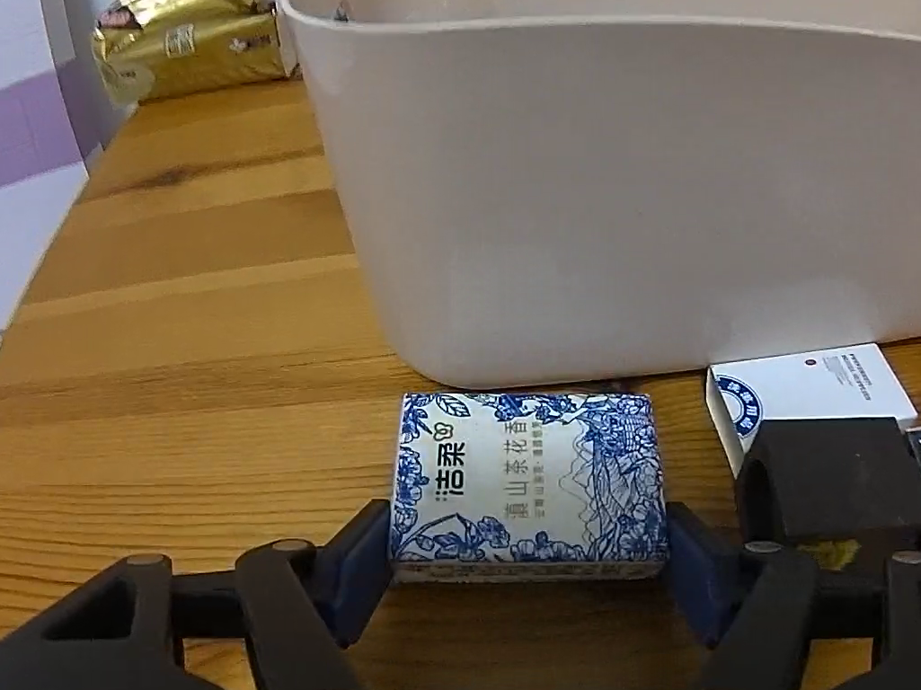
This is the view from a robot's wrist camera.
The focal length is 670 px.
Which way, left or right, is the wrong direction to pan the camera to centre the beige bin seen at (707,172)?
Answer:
left
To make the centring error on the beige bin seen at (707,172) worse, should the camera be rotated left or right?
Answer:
left
